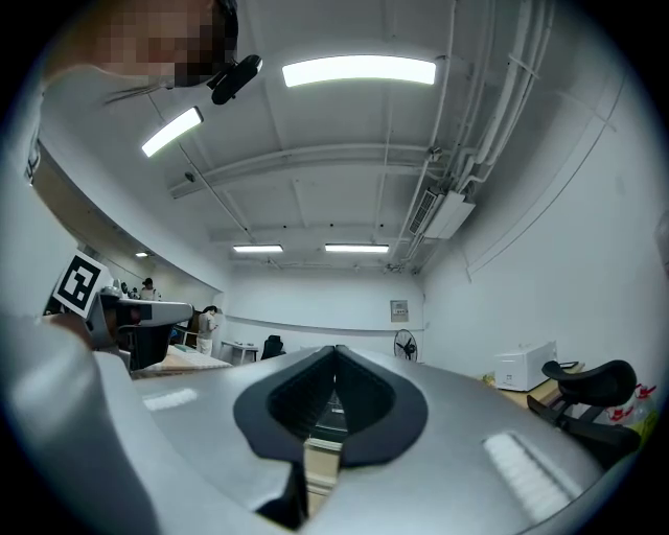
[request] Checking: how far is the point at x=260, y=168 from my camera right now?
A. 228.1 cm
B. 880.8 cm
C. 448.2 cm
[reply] A. 228.1 cm
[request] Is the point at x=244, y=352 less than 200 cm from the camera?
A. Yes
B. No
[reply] B. No
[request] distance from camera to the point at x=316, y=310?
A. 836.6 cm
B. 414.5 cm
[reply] B. 414.5 cm
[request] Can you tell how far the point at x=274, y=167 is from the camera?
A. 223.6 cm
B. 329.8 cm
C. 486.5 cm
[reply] A. 223.6 cm
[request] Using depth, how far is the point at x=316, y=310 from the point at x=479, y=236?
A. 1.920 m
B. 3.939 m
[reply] B. 3.939 m
